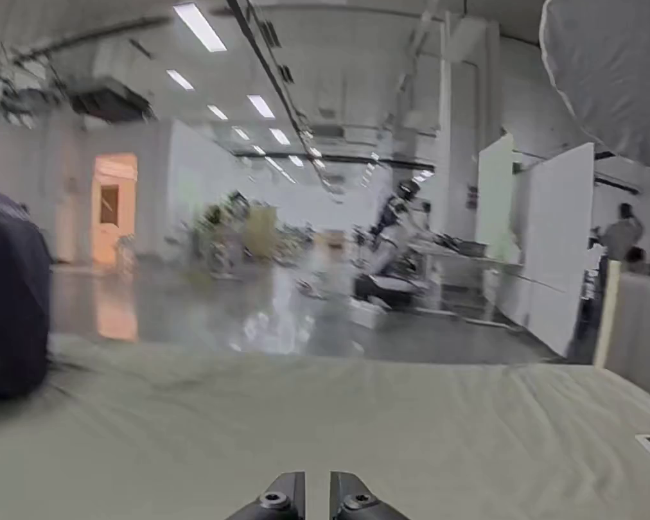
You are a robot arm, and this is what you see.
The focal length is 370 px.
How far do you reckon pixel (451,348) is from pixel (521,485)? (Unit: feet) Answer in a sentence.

The actual distance between pixel (451,348) and pixel (521,485) is close to 8.3 ft.

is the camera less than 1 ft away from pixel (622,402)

No

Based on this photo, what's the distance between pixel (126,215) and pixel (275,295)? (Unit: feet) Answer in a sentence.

distance from pixel (126,215) to pixel (275,295) is roughly 13.1 ft

